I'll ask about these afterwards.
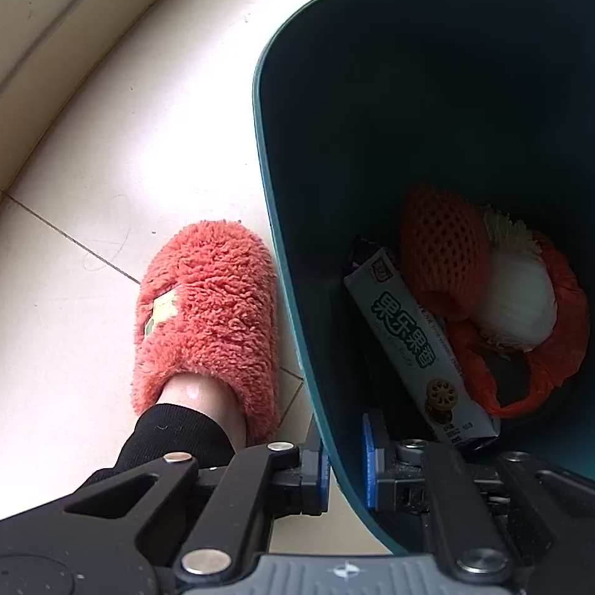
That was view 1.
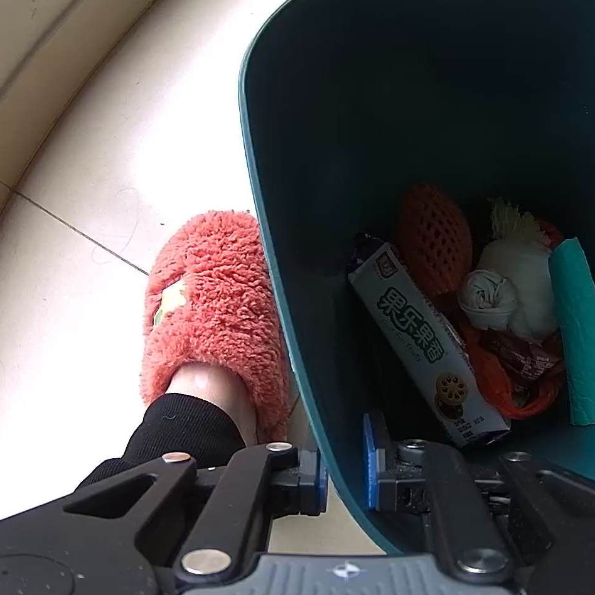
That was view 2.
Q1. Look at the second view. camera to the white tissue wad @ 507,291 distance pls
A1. 33.7 cm

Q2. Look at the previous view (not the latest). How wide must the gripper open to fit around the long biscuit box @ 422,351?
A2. 4.7 cm

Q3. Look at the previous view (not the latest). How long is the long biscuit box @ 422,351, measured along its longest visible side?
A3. 16.3 cm

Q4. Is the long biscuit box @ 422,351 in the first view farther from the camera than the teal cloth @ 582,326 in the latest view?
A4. yes

